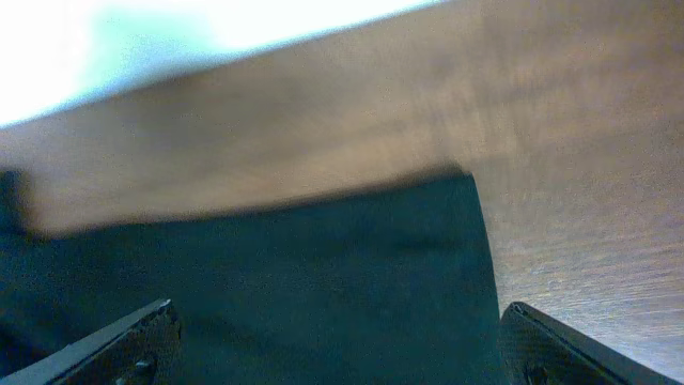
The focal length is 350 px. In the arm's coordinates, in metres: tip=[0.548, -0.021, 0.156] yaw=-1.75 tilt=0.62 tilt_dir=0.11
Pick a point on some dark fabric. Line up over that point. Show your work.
Dark fabric: at (331, 292)
Where the gripper would land: (384, 275)
Error right in the picture ≈ -0.038 m
Error up in the picture ≈ -0.012 m
Picture right, in the arm's axes = (cos(yaw), sin(yaw)) = (cos(-1.75), sin(-1.75)) = (-0.178, -0.984)
Picture up, in the arm's axes = (-sin(yaw), cos(yaw)) = (0.984, -0.178)
Move = error right × picture right + error up × picture up = -0.038 × (-0.178, -0.984) + (-0.012) × (0.984, -0.178) = (-0.005, 0.040) m
New position = tip + move = (0.548, -0.021) + (-0.005, 0.040) = (0.543, 0.019) m
Length of the move = √((-0.005)² + 0.040²) = 0.040 m
Lined up before the move (within 0.02 m)? 0.040 ≥ 0.02, so no
